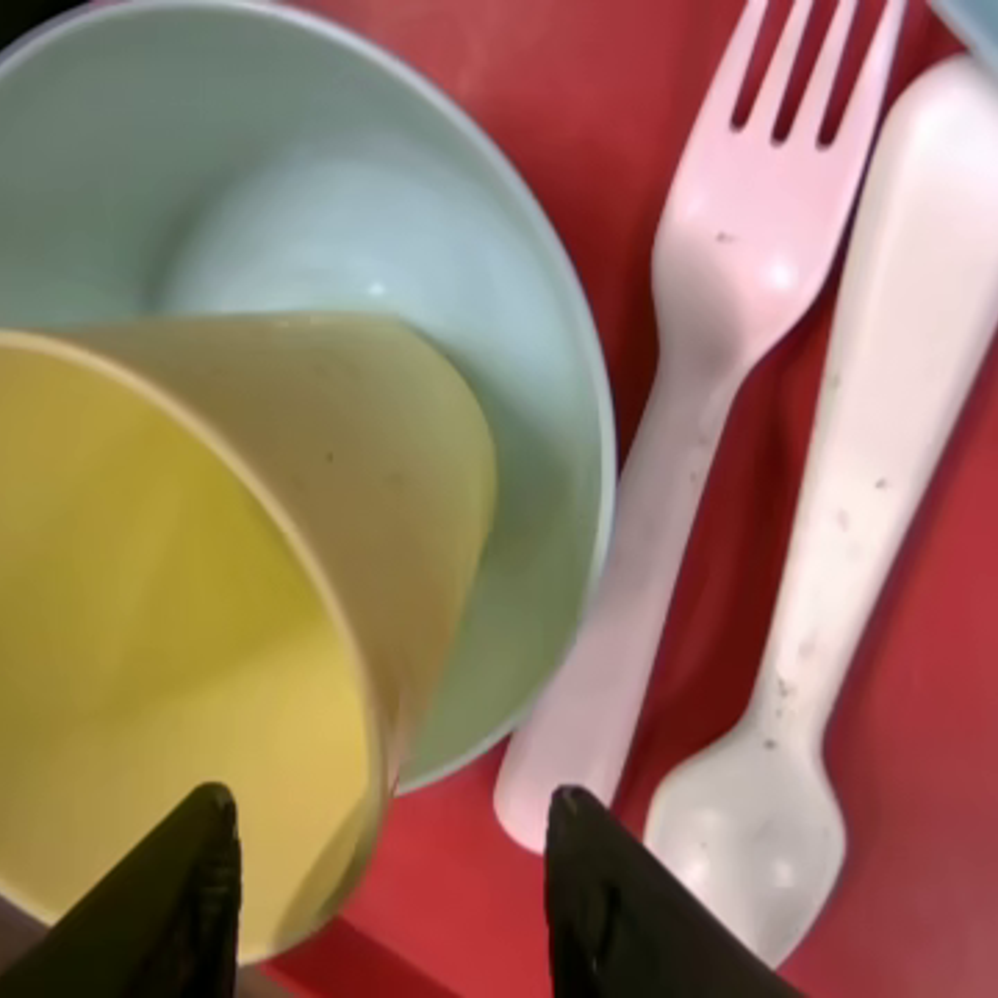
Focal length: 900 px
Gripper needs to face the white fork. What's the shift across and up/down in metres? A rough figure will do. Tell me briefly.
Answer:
Approximately 0.05 m to the right and 0.06 m up.
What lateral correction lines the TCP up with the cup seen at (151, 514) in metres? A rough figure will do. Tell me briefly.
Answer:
It comes to 0.04 m to the left.
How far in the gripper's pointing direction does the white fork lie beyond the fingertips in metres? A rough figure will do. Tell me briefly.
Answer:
It's 0.06 m.
